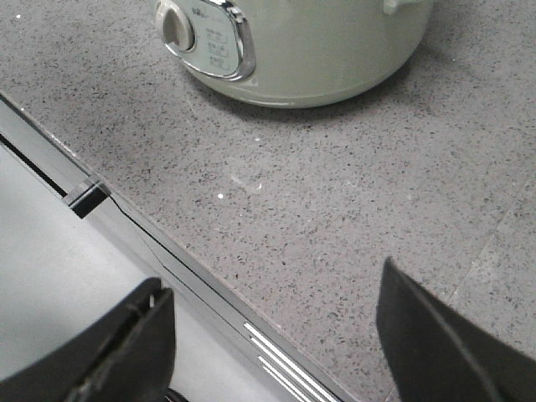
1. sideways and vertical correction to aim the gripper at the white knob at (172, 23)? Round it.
The gripper is lined up with the white knob at (172, 23) once it moves 7cm to the left and 8cm up.
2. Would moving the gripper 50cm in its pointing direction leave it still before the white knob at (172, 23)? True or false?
false
